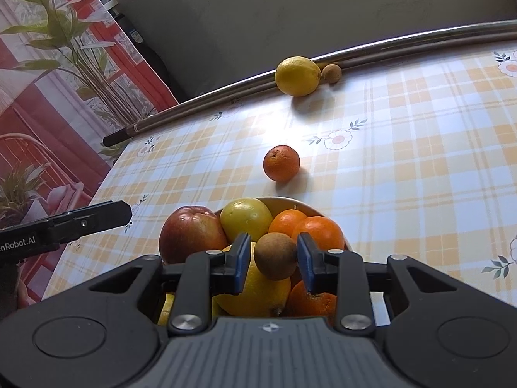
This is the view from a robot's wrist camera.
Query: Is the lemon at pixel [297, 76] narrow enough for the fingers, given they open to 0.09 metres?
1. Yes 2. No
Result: 1
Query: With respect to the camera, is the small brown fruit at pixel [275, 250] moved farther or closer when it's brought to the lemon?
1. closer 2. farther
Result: 2
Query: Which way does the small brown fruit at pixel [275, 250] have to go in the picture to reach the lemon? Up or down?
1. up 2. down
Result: 1
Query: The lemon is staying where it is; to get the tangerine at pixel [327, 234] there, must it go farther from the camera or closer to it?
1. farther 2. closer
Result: 1
